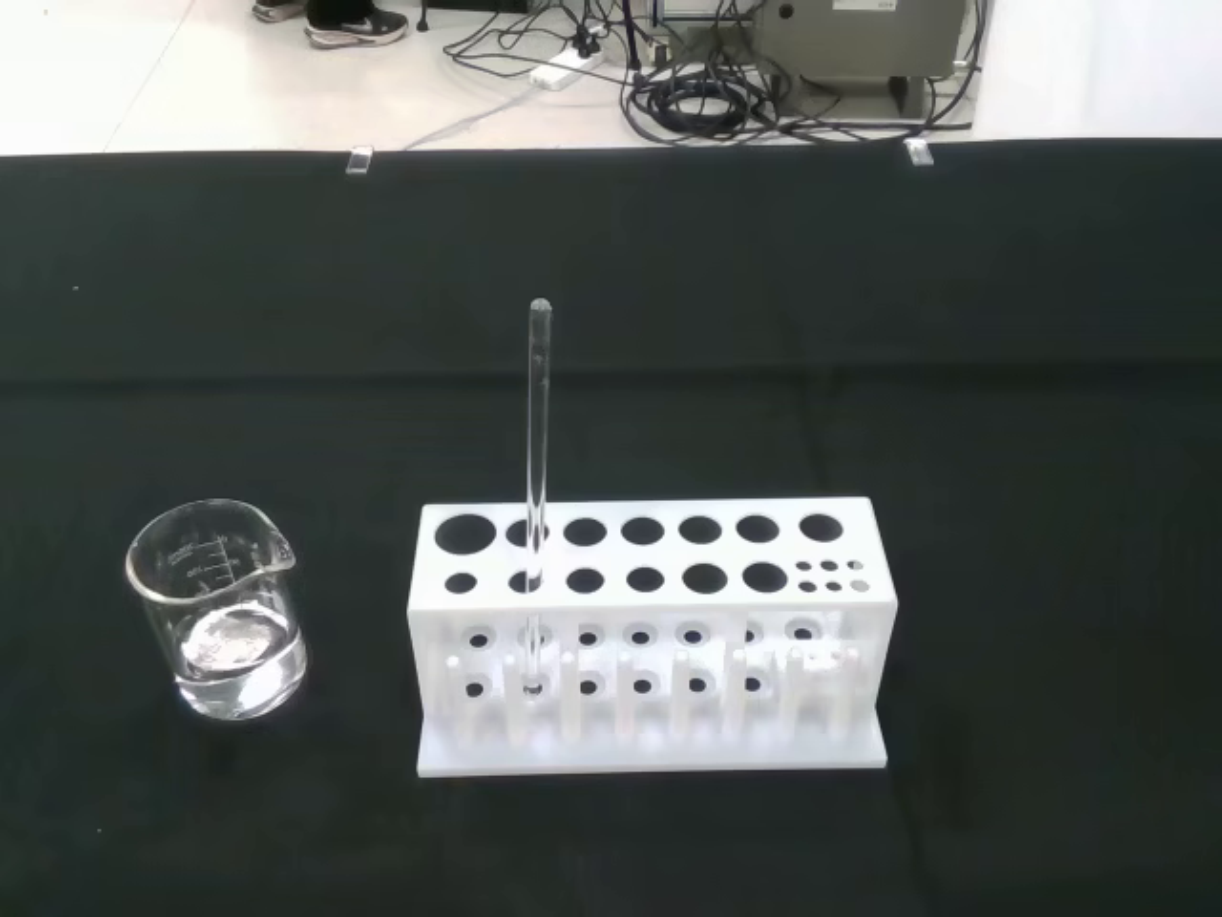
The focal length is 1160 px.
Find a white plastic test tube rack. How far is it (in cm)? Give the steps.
Position in the image: (718, 629)
Edge pixels: (413, 641), (890, 631)
Apparent span = sqrt((890 - 413)**2 + (641 - 631)**2) = 477 px
Real span ~ 22.6 cm
Distance from the camera = focal length * real span / apparent span = 1160 * 22.6 / 477 = 55.0 cm
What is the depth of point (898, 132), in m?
2.622
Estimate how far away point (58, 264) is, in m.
0.910
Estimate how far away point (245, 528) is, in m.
0.582
